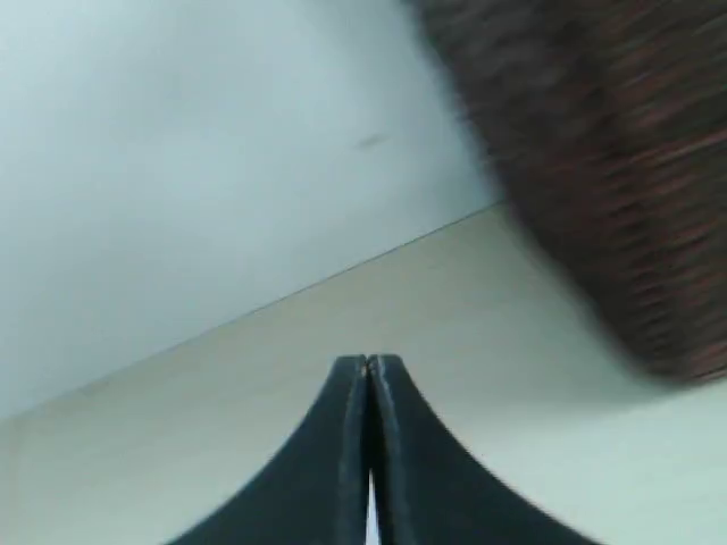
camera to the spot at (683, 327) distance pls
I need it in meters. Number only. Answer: 0.296
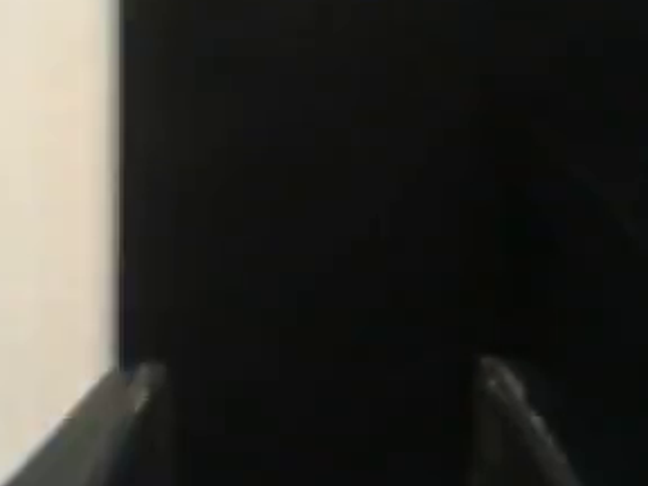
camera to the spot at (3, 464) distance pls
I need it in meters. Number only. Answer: 0.147
